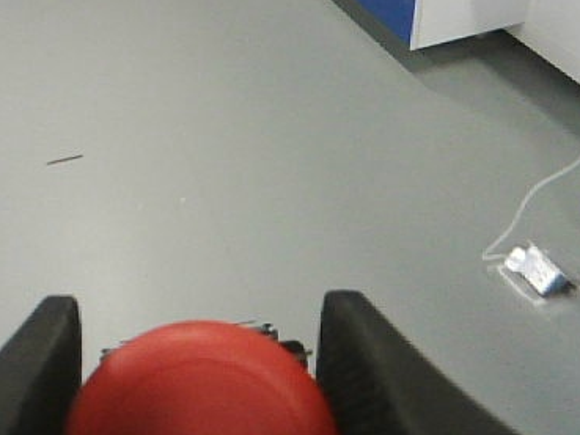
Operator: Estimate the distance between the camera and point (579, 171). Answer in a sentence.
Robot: Point (579, 171) is at a depth of 5.8 ft.
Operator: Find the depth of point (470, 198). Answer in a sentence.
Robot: The distance from the camera to point (470, 198) comes out to 5.6 ft.
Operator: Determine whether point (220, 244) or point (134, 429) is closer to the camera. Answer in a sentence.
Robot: When point (220, 244) and point (134, 429) are compared by distance to the camera, the closer is point (134, 429).
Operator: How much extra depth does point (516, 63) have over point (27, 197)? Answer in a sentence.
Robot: The distance from the camera to point (516, 63) exceeds that to point (27, 197) by 1.3 ft.
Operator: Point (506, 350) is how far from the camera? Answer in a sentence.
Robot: The camera sees point (506, 350) at a depth of 4.6 ft.
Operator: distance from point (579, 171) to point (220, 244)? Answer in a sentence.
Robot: Measured in 3D, the distance from point (579, 171) to point (220, 244) is 2.6 ft.
